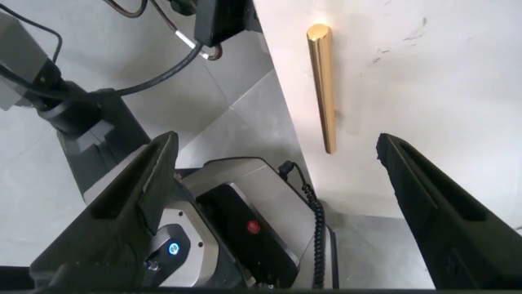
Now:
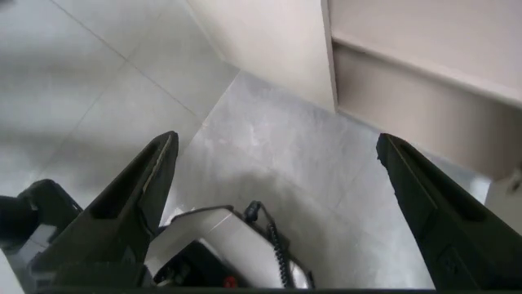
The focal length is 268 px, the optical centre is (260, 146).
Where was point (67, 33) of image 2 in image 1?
out of view
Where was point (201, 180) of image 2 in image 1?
[221, 151]
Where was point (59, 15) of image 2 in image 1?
out of view
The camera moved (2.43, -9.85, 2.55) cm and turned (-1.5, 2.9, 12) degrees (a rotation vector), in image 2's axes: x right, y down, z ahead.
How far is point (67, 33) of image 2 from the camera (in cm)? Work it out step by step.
Same point in image 1: out of view, so can't triangulate
Estimated depth ≈ 57.0 cm
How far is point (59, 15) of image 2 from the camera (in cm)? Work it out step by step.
Same point in image 1: out of view, so can't triangulate
Estimated depth ≈ 54.4 cm
